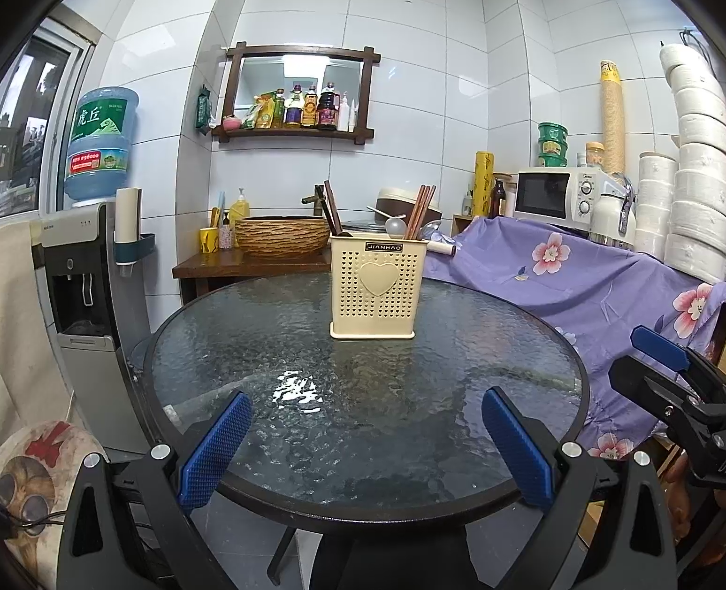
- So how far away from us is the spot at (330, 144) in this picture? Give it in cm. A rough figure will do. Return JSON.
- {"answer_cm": 127}
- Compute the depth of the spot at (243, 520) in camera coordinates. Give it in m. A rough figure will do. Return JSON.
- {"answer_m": 0.63}
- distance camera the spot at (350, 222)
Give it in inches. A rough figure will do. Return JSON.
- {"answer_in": 44}
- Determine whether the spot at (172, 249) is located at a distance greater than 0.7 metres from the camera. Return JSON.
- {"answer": true}
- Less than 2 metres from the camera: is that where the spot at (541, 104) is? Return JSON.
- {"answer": true}
